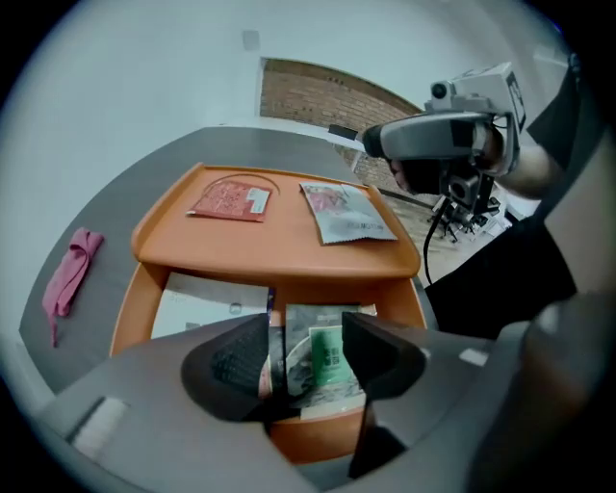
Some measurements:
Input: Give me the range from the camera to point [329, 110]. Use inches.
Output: 46.1 in
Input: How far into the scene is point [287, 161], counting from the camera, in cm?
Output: 39.4 cm
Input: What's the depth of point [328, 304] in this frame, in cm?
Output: 14.1 cm
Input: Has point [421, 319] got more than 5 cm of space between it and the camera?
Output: Yes
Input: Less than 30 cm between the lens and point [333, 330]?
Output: Yes
